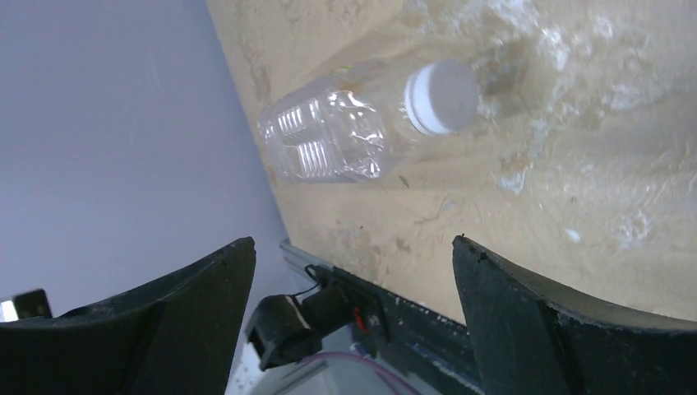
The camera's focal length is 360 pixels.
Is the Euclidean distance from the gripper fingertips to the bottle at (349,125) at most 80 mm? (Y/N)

N

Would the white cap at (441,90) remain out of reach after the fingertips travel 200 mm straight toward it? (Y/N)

N

